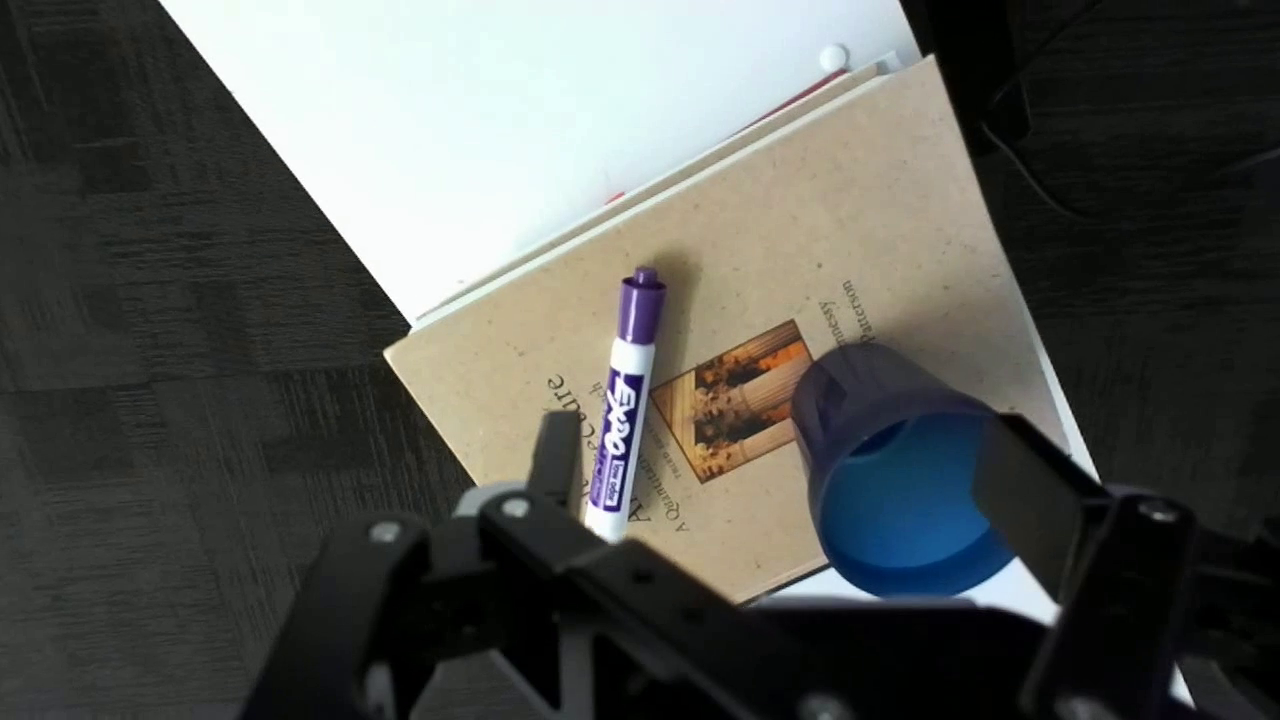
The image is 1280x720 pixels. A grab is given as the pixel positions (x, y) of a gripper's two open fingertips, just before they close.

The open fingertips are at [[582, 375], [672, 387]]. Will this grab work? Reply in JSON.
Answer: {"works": true}

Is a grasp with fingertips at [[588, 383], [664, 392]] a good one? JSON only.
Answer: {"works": true}

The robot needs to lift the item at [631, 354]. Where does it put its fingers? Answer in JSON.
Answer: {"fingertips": [[580, 386], [671, 398]]}

